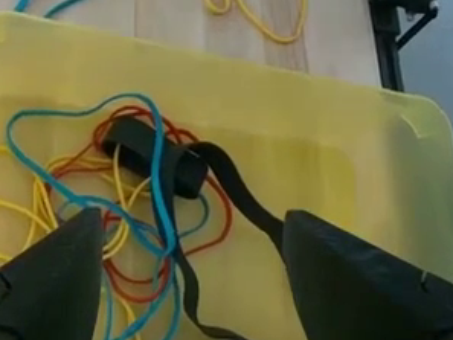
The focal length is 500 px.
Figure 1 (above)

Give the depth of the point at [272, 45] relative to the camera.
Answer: approximately 33.6 centimetres
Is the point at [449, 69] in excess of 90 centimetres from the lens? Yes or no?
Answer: yes
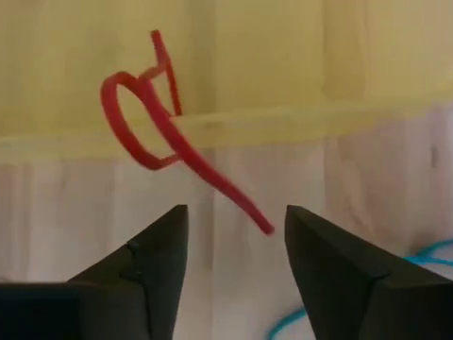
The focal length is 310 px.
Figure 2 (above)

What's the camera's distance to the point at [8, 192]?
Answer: approximately 14.9 centimetres
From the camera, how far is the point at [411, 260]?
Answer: approximately 11.3 centimetres
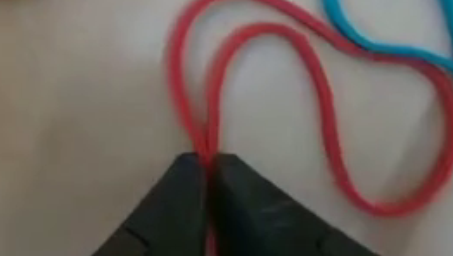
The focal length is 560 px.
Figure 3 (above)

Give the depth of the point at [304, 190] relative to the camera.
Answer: approximately 12.0 centimetres
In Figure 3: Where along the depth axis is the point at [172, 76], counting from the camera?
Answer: approximately 10.9 centimetres
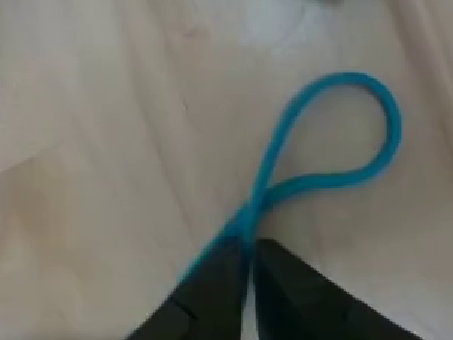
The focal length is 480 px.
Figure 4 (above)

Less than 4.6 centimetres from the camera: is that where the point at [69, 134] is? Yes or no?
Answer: no
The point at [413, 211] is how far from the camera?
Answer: approximately 9.7 centimetres
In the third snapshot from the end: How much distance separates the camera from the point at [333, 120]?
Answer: approximately 12.4 centimetres
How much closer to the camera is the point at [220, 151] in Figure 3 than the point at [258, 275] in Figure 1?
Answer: 17.2 centimetres
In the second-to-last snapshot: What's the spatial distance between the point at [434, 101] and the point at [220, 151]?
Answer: approximately 4.7 centimetres
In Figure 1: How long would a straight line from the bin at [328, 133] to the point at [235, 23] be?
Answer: approximately 9.3 centimetres
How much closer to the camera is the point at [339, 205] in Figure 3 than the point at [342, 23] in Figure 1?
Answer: 25.3 centimetres
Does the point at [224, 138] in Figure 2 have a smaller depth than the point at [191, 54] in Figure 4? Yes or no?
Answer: no
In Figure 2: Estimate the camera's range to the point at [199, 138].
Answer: approximately 13.3 centimetres
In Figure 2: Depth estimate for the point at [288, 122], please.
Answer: approximately 12.7 centimetres
